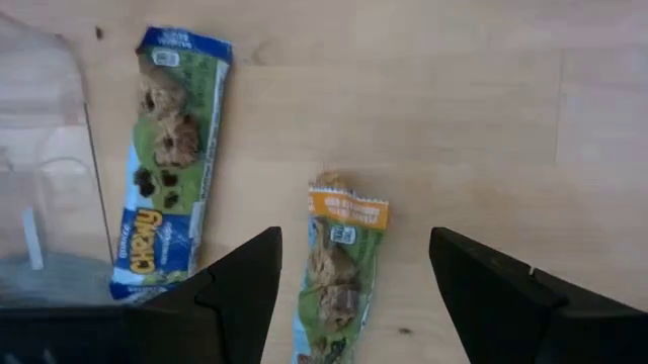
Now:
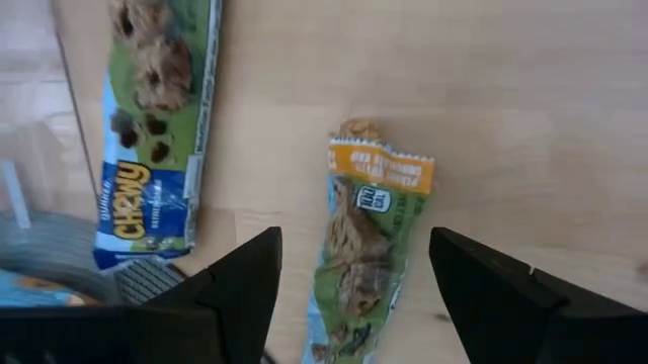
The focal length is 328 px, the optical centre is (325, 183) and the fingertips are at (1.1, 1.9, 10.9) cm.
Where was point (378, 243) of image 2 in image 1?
[348, 269]
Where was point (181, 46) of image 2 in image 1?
[191, 117]
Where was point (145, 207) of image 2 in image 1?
[156, 246]
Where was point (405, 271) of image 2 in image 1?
[372, 292]
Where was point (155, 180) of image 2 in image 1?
[166, 223]
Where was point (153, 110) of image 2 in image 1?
[167, 167]
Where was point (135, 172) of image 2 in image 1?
[150, 217]
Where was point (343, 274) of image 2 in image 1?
[322, 296]
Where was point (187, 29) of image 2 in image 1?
[197, 104]
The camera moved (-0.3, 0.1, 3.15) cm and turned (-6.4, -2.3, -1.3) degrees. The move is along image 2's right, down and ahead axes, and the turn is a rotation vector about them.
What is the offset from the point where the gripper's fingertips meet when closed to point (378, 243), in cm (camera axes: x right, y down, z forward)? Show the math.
In image 1: (348, 269)
Lens distortion: small
Without the rotation = (348, 269) rotated by (6.4, 2.3, 1.3) degrees = (359, 232)
Shift in x = 359 - 378 = -19 px
Pixels from centre = 359 - 325 = 34 px
Depth = (focal length * move right - pixels from centre * move ahead) / shift = (328 * (-0.3) - 34 * 3.15) / (-19) = (-98.4 - 107.1) / (-19) = -205.5 / (-19) = 10.8 cm
Right of the camera = (x - centre x) * depth / focal length = (378 - 325) * 10.8 / 328 = 1.7 cm
Down from the camera = (y - centre y) * depth / focal length = (243 - 183) * 10.8 / 328 = 2.0 cm
From the fingertips = (right, down, depth) - fingertips = (1.7, 2.0, 10.8) - (1.1, 1.9, 10.9) = (0.6, 0.1, -0.1) cm
If I closed now, would that point be between the fingertips? yes
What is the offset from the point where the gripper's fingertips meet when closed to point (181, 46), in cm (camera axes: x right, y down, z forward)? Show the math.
In image 1: (191, 117)
Lens distortion: small
Without the rotation = (191, 117) rotated by (6.4, 2.3, 1.3) degrees = (204, 76)
Shift in y = 76 - 46 = 30 px
Pixels from centre = 76 - 183 = -107 px
Depth = (focal length * move down - pixels from centre * move ahead) / shift = (328 * 0.1 - (-107) * 3.15) / 30 = (32.8 - (-337.05)) / 30 = 369.85 / 30 = 12.3 cm
Right of the camera = (x - centre x) * depth / focal length = (181 - 325) * 12.3 / 328 = -5.4 cm
Down from the camera = (y - centre y) * depth / focal length = (46 - 183) * 12.3 / 328 = -5.1 cm
From the fingertips = (right, down, depth) - fingertips = (-5.4, -5.1, 12.3) - (1.1, 1.9, 10.9) = (-6.5, -7.0, 1.4) cm
If I closed now, would that point be between the fingertips? no
